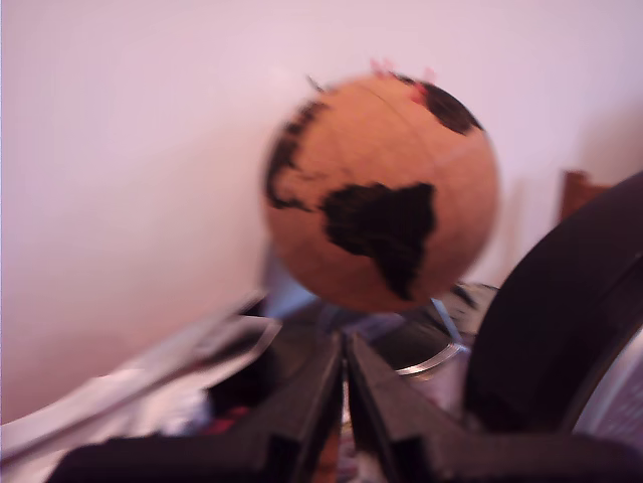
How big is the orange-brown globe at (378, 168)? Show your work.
True span: about 21.8 cm
Edge pixels: (373, 75), (388, 310)
Span in pixels = sqrt((388 - 373)^2 + (310 - 75)^2) = 235 px
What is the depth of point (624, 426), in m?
0.194
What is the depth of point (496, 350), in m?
0.181
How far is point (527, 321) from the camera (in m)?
0.171
